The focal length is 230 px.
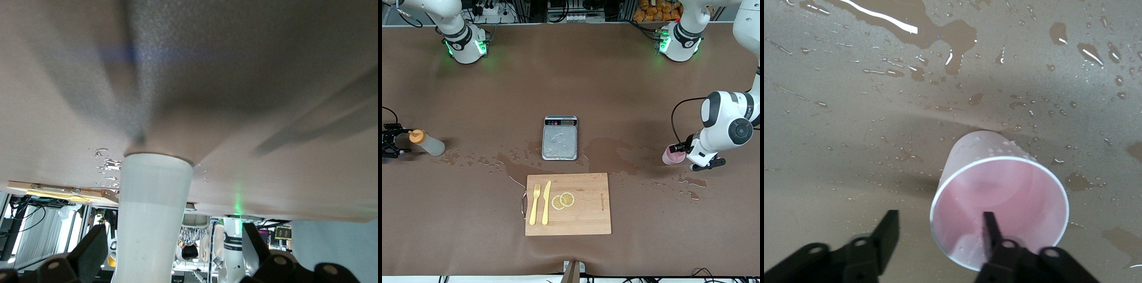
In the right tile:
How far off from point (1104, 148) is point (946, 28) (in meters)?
0.169

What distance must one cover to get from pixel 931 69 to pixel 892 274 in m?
0.222

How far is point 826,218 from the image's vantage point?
0.226 m

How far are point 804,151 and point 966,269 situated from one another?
0.204 metres

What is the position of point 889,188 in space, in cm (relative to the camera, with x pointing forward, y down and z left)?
(21.4, 4.1, 6.1)

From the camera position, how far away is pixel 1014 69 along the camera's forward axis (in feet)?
0.586

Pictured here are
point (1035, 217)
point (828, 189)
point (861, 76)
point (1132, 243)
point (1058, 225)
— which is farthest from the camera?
point (1132, 243)

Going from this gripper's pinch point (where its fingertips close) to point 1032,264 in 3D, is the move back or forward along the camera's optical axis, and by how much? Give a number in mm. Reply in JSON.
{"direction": "back", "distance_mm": 59}

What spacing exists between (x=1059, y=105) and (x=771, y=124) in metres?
0.243

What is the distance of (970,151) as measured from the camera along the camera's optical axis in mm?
137

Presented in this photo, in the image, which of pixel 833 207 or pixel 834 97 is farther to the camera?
pixel 833 207

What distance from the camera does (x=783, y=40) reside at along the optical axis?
6.70 inches

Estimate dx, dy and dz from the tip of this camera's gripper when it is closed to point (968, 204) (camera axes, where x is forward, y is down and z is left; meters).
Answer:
(0.030, -0.011, -0.022)

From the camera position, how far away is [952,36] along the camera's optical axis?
17.0cm

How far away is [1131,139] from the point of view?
0.200 m

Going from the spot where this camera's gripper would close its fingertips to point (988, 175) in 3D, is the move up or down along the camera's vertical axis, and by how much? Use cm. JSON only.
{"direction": "up", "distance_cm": 3.4}

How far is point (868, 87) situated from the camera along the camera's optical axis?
0.600ft

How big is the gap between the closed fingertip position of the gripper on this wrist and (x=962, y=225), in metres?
0.017

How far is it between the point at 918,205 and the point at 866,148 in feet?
0.241

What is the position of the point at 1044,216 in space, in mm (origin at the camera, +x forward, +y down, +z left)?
(144, 46, -57)

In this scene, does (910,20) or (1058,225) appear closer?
(1058,225)

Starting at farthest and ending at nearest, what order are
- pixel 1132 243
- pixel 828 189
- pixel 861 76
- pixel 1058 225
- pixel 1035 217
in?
pixel 1132 243 → pixel 828 189 → pixel 861 76 → pixel 1035 217 → pixel 1058 225

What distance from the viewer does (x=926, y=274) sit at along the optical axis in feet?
0.829

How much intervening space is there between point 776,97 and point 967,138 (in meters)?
0.159

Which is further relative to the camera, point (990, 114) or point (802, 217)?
point (802, 217)

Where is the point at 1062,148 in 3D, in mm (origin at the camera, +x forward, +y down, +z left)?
(202, 4, -95)

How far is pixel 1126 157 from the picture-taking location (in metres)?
0.206
